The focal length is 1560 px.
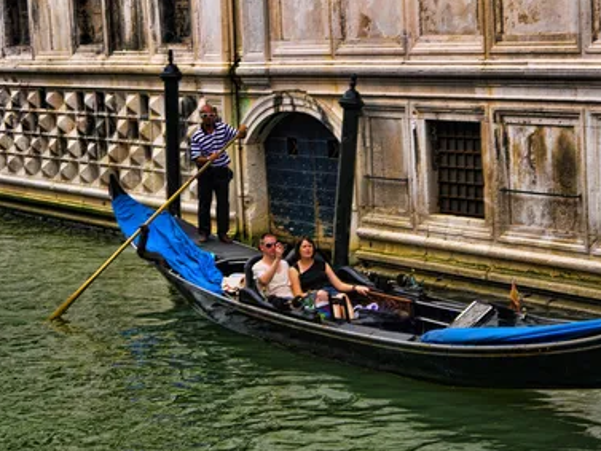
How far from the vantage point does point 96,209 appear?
18.8m

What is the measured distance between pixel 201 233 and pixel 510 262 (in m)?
3.05

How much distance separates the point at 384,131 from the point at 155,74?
4.08 meters

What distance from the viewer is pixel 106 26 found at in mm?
18183

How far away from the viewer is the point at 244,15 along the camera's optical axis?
15.8 metres

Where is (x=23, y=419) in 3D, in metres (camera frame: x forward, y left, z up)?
(10.51, 1.85, -1.30)

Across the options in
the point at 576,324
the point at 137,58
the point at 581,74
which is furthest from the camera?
the point at 137,58

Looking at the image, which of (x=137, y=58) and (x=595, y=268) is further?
(x=137, y=58)

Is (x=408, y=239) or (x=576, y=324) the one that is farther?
(x=408, y=239)

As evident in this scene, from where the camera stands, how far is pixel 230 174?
15514mm

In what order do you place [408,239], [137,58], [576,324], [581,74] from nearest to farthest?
1. [576,324]
2. [581,74]
3. [408,239]
4. [137,58]

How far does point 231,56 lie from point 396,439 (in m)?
7.24

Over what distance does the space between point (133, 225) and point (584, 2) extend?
15.7ft

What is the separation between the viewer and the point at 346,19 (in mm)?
14481

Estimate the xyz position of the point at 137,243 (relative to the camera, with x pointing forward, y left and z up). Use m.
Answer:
(13.93, 1.45, -0.16)

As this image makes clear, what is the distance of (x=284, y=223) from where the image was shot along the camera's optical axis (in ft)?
52.5

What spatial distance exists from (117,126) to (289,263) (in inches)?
264

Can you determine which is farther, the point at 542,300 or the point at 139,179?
the point at 139,179

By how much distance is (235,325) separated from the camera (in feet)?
40.4

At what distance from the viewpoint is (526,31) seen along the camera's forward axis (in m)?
12.5

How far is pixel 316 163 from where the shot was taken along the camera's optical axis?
1534cm

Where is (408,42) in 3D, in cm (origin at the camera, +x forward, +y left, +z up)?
(1371, -96, 162)

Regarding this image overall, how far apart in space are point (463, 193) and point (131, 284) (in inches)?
134
